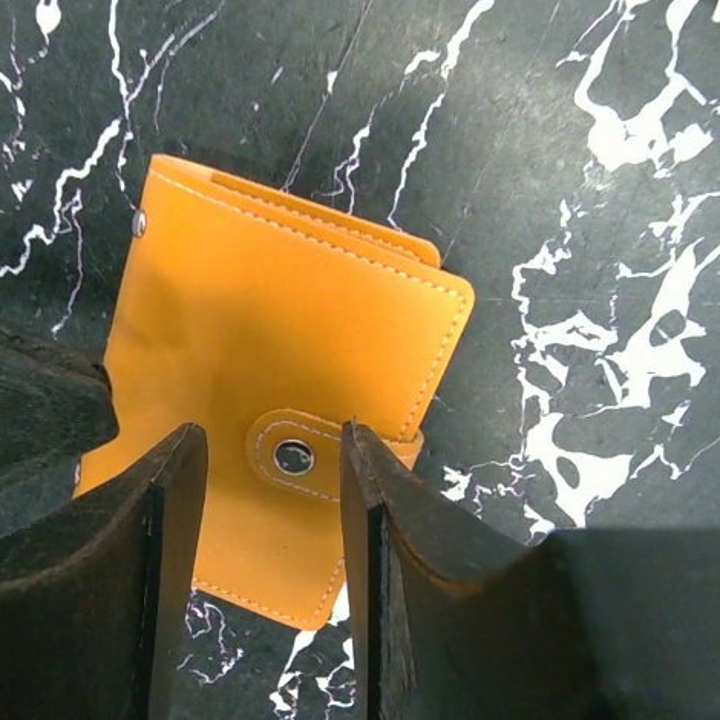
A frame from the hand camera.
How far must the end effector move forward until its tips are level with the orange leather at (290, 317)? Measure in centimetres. 2.2 centimetres from the fingertips.
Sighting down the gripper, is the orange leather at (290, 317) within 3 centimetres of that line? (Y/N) Y
